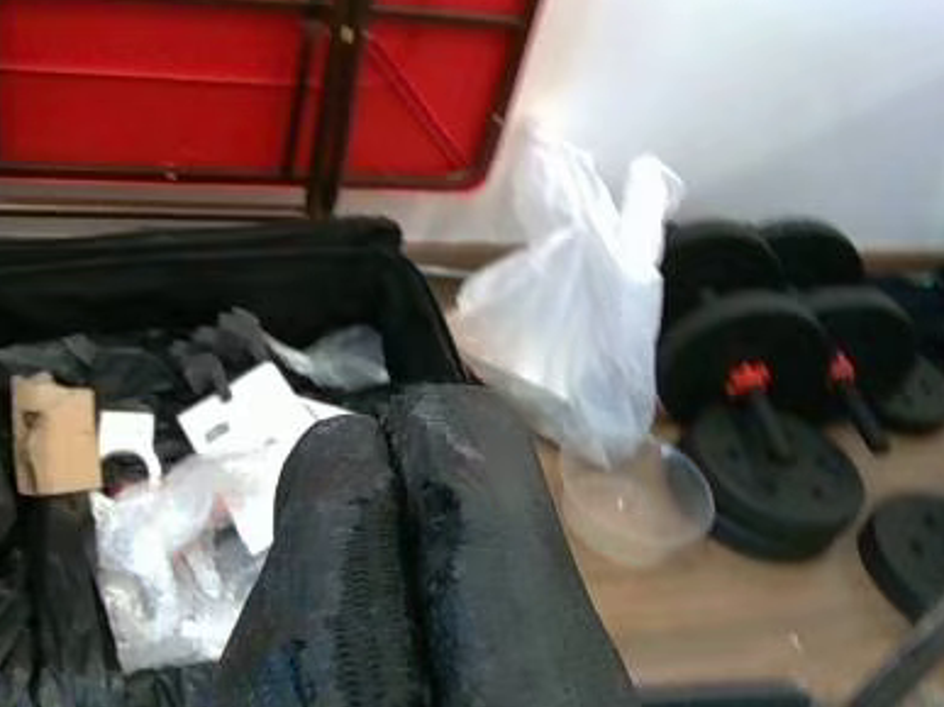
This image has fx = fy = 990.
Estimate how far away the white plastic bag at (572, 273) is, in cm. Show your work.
Physical span ≈ 31.8 cm
Edges: (539, 429), (595, 172)
Apparent span = √((595 - 539)² + (429 - 172)²) = 263 px
Distance from the camera = focal length × physical span / apparent span = 990 × 31.8 / 263 = 119.7 cm
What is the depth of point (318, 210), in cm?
113.1
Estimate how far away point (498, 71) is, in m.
1.173
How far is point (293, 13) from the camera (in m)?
1.062
